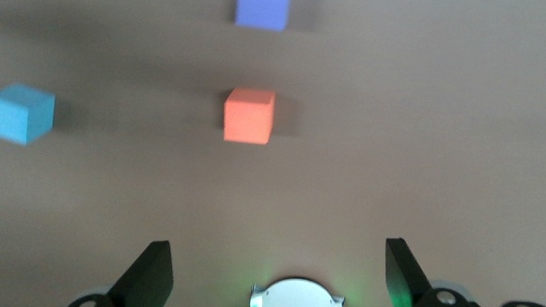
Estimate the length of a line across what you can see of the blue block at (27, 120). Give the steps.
True size ≈ 9.5 cm
Opposite edges: (27, 86), (27, 144)
Apparent size = 144 - 86 = 58 px
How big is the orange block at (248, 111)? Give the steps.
True size ≈ 8.2 cm
Opposite edges: (246, 142), (251, 89)
Apparent size = sqrt((251 - 246)^2 + (142 - 89)^2) = 53 px
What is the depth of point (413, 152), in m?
0.591
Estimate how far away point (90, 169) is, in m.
0.638
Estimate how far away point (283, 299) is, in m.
0.676
